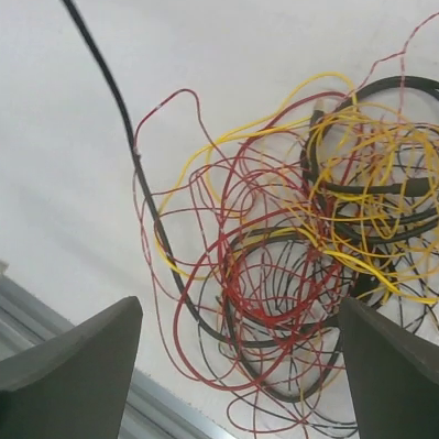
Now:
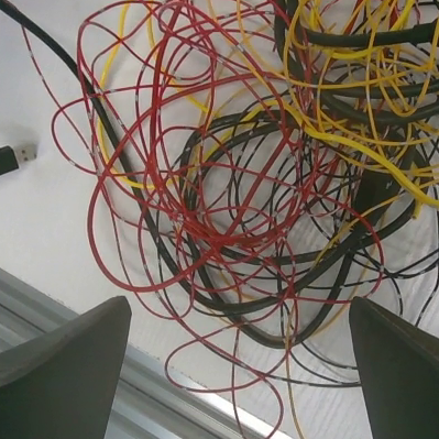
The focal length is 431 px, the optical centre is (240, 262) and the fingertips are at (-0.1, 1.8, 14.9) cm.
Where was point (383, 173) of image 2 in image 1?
[370, 274]
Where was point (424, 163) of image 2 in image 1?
[393, 268]
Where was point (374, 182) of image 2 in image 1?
[362, 280]
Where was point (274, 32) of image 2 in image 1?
[301, 181]
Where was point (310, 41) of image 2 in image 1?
[326, 188]
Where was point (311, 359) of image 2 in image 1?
[315, 414]
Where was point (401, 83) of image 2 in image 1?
[385, 217]
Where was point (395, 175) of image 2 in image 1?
[376, 275]
